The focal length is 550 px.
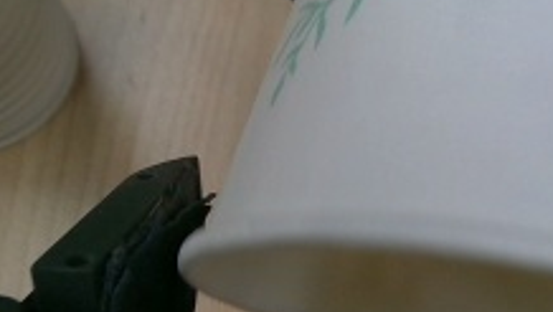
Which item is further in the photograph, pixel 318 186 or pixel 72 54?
pixel 72 54

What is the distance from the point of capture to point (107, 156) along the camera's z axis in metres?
0.197

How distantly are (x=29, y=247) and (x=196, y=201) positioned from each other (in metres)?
0.123

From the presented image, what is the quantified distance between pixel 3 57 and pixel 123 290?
0.391 ft

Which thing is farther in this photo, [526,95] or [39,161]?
[39,161]

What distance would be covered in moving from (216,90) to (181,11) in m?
0.034

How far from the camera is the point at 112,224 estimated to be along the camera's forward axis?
0.244 ft

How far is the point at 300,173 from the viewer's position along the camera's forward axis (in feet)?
0.190

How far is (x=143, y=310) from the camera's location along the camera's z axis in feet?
0.240

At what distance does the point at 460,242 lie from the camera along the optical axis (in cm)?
4.6

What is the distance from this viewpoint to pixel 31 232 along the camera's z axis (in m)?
0.188

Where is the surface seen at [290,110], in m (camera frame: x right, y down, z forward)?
(0.002, -0.005, 0.065)

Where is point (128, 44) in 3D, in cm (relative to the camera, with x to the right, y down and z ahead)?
(-5.2, -4.0, 21.0)

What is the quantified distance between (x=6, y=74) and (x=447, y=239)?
15.6 cm

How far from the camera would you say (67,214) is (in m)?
0.191

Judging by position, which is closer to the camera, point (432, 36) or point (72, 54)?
point (432, 36)

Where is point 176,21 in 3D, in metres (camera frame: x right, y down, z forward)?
(-0.036, -0.049, 0.213)

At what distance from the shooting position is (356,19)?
64 millimetres

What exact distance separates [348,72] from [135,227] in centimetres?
3.4

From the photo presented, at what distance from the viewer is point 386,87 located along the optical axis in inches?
2.25

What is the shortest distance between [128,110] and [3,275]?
0.215ft
